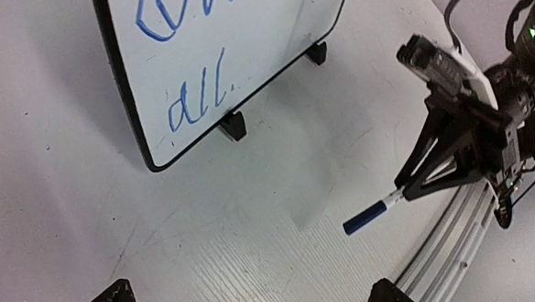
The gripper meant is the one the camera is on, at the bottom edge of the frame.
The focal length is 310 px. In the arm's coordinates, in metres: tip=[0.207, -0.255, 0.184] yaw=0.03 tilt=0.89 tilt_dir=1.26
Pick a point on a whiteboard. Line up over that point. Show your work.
Whiteboard: pixel (210, 8)
Where the gripper would land: (178, 270)
Error right in the image ~ -0.016 m (measured parallel to the ground, though from here the point appears right of the landing spot)
Error up in the image ~ 0.150 m
Image right, in the arm's axes = (cos(yaw), sin(yaw)) = (cos(0.03), sin(0.03)) = (1.000, 0.030)
Image up, in the arm's axes = (-sin(yaw), cos(yaw)) = (-0.030, 1.000)
Move = error right * image right + error up * image up = -0.016 * (1.000, 0.030) + 0.150 * (-0.030, 1.000) = (-0.021, 0.150) m
New position = tip + move = (0.207, -0.255) + (-0.021, 0.150) = (0.186, -0.105) m
Length of the move = sqrt((-0.021)**2 + 0.150**2) = 0.151 m
Lined up already (within 0.02 m)? 0.151 >= 0.02, so no
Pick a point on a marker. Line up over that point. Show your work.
Marker: pixel (383, 206)
Where the gripper would land: (178, 270)
Error right in the image ~ 0.155 m
Error up in the image ~ 0.051 m
Image right, in the arm's axes = (cos(yaw), sin(yaw)) = (cos(0.03), sin(0.03)) = (1.000, 0.030)
Image up, in the arm's axes = (-sin(yaw), cos(yaw)) = (-0.030, 1.000)
Move = error right * image right + error up * image up = 0.155 * (1.000, 0.030) + 0.051 * (-0.030, 1.000) = (0.153, 0.056) m
New position = tip + move = (0.207, -0.255) + (0.153, 0.056) = (0.360, -0.199) m
Length of the move = sqrt(0.153**2 + 0.056**2) = 0.163 m
Lined up already (within 0.02 m)? 0.163 >= 0.02, so no
